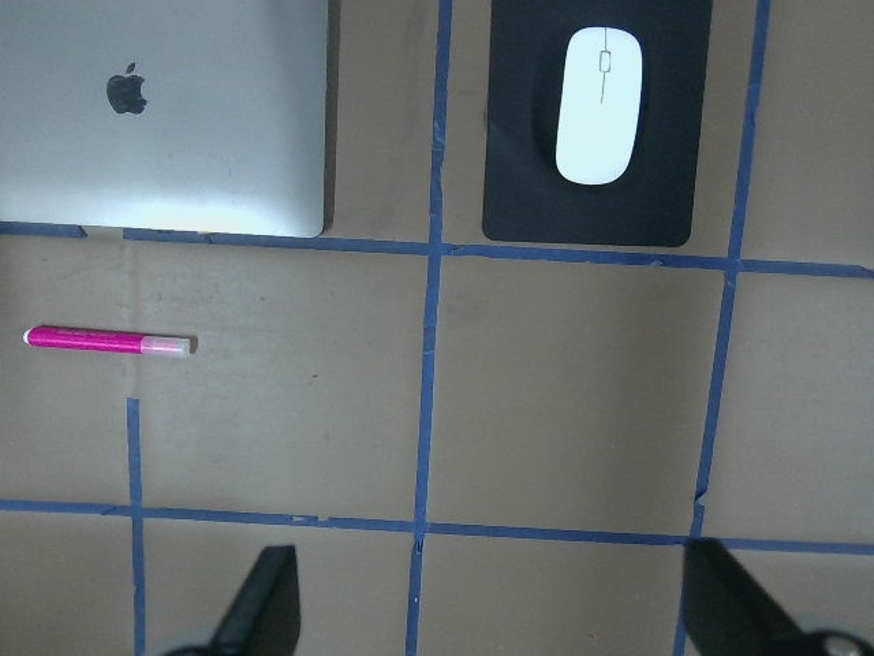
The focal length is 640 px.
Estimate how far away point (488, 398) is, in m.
0.531
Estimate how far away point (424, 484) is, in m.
0.545
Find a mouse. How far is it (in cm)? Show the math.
Location: (598, 112)
Edges: (561, 101), (639, 110)
Size in the image = √((639 - 561)² + (110 - 101)²) = 79 px
Actual size ≈ 5.7 cm
Distance = focal length · actual size / size in the image = 640 · 5.7 / 79 = 46.2 cm
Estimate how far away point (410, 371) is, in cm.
52.8
